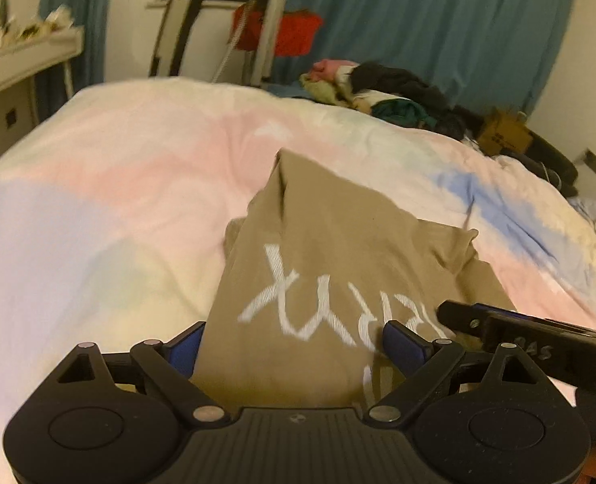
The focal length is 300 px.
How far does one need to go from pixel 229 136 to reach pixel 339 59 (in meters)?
1.293

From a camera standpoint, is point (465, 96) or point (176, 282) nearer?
point (176, 282)

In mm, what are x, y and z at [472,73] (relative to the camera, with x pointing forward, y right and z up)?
(1310, 997, 981)

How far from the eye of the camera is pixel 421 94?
3.494 ft

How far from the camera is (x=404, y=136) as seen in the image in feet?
1.705

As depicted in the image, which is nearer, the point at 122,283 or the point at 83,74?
the point at 122,283

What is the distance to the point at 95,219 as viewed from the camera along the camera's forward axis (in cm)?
18.5

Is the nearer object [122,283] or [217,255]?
[122,283]

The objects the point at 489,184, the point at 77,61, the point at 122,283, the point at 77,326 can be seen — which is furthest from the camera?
the point at 77,61

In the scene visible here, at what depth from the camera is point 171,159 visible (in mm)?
269

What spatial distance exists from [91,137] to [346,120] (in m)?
0.420

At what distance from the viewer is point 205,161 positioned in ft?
0.921

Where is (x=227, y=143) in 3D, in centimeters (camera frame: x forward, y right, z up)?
(32.1, -7.9, 11.1)

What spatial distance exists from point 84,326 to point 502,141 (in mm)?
1852

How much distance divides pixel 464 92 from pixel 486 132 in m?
0.268

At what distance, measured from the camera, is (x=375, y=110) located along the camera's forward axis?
3.582 ft

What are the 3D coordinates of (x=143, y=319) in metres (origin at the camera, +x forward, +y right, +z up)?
(0.147, -0.086, -0.042)

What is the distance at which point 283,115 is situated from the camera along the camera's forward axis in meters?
0.426

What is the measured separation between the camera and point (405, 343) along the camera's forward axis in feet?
0.365

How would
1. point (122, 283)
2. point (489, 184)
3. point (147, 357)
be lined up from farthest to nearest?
point (489, 184), point (122, 283), point (147, 357)

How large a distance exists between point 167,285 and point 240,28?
1066mm

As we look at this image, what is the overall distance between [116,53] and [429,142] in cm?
163.7

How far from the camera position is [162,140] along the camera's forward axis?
0.290m
